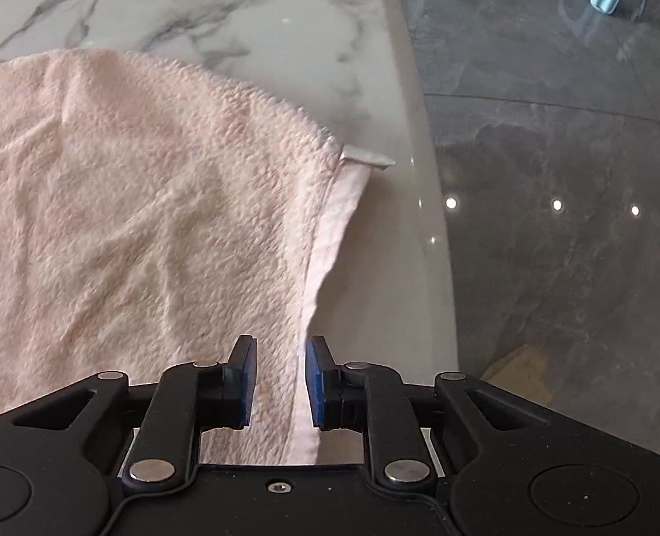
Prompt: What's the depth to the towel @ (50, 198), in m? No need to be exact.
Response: 0.24 m or so.

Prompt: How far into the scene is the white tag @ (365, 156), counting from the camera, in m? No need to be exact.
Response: The white tag @ (365, 156) sits about 0.24 m away.

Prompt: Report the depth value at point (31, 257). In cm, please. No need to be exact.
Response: Around 22 cm.

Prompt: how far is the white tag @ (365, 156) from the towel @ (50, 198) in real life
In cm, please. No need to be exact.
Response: 20 cm

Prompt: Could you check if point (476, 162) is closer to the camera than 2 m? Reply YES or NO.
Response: YES

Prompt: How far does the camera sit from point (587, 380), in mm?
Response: 581 mm from the camera.

